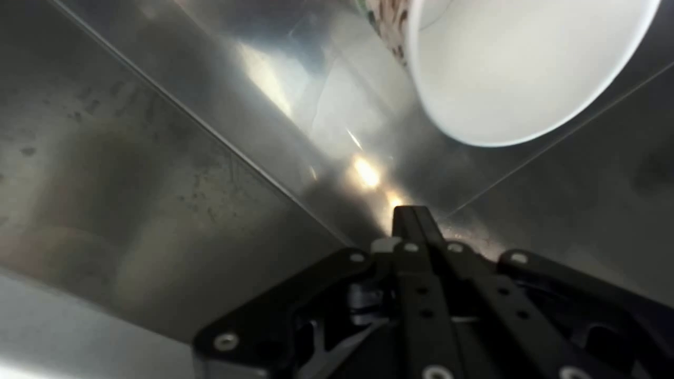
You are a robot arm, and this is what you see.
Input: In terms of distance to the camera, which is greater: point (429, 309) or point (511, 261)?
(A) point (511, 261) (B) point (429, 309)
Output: A
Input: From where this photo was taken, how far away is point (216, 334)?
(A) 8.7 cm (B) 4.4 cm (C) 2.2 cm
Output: A
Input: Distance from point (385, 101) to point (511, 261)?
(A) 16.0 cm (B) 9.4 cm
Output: A
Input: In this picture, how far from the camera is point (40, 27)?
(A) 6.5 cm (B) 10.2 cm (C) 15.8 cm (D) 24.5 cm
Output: C
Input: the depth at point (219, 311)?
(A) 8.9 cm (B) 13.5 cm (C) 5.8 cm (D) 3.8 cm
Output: B
